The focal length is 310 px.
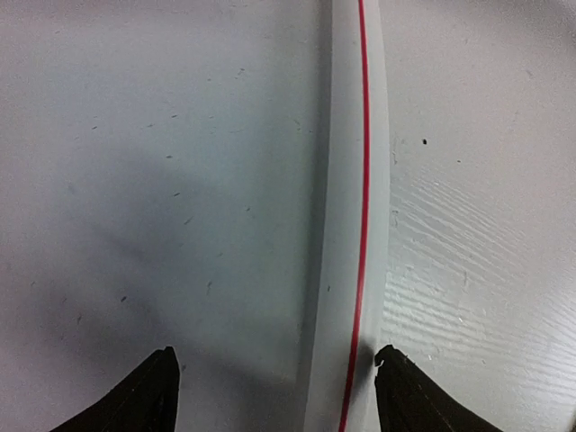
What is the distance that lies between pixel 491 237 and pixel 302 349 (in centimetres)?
10.9

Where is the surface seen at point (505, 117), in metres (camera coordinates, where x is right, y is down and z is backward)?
(0.134, -0.055, -0.143)

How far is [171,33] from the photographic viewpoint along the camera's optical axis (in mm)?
163

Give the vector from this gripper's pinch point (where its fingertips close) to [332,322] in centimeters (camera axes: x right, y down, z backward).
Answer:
(2.2, -0.3, -3.3)

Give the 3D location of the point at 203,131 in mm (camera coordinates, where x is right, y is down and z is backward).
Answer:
(-38, -39, -147)

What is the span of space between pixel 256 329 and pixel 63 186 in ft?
0.435

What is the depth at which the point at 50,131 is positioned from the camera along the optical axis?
6.04 inches

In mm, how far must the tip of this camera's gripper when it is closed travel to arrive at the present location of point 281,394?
42

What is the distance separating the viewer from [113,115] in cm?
15.2

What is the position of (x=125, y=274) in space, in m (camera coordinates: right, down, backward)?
(-0.076, 0.031, -0.135)

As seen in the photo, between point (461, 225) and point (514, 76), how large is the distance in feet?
0.389

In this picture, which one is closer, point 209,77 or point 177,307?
point 177,307

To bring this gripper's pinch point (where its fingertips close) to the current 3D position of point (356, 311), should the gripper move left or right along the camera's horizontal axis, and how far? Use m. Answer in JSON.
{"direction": "right", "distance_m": 0.033}

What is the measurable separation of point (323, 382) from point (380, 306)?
0.043 m

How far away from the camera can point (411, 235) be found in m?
0.133

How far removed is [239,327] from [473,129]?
0.158 m

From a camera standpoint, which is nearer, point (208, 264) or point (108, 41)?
point (208, 264)

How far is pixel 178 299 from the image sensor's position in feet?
0.432

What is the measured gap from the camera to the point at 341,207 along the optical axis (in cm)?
13.7

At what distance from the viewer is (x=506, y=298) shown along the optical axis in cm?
12.5

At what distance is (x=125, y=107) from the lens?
153 mm

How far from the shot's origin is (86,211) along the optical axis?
0.142m

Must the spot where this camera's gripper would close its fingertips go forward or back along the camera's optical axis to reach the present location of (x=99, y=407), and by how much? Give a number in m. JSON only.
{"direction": "back", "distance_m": 0.036}

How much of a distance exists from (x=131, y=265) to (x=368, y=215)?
0.115 metres
